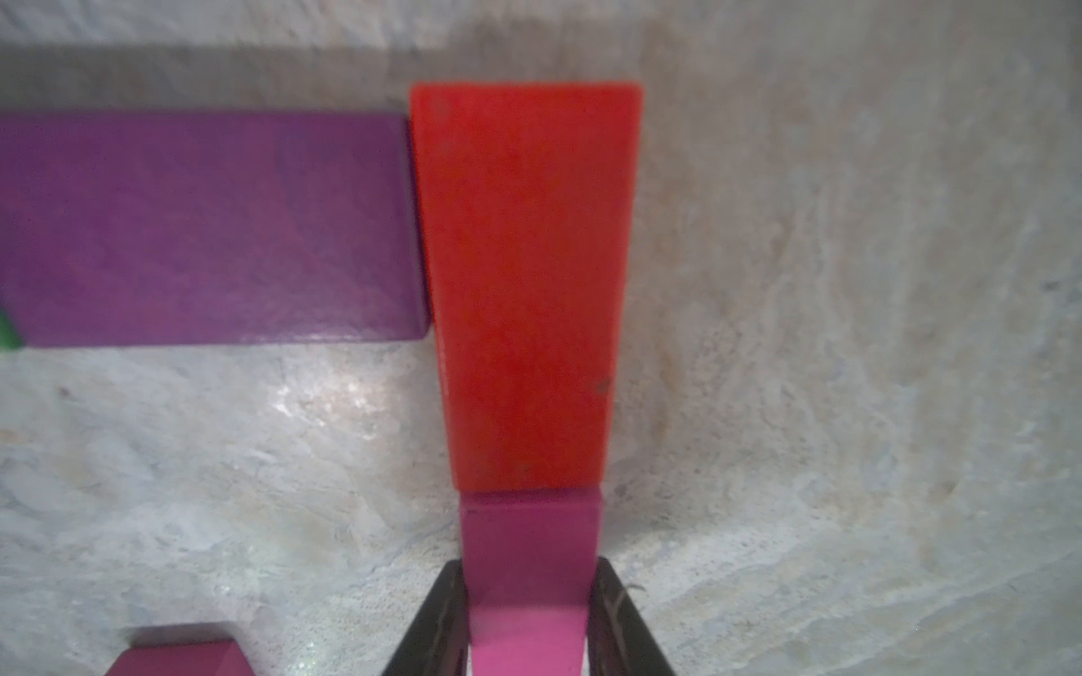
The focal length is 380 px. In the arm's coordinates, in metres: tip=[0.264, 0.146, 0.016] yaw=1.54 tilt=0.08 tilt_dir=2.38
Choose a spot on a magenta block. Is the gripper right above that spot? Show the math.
Magenta block: pixel (530, 526)
Going straight down, the gripper lands at: (528, 571)
Error right in the image ≈ 0.000 m
Error up in the image ≈ 0.026 m
Image right, in the arm's axes = (cos(yaw), sin(yaw)) = (cos(1.54), sin(1.54)) = (0.031, 1.000)
Image up, in the arm's axes = (-sin(yaw), cos(yaw)) = (-1.000, 0.031)
Move = error right × image right + error up × image up = 0.000 × (0.031, 1.000) + 0.026 × (-1.000, 0.031) = (-0.026, 0.001) m
Target = tip + move = (0.264, 0.146) + (-0.026, 0.001) = (0.238, 0.147) m
Length of the move = √((-0.026)² + 0.001²) = 0.026 m
Lined up (within 0.02 m)? 0.026 ≥ 0.02, so no
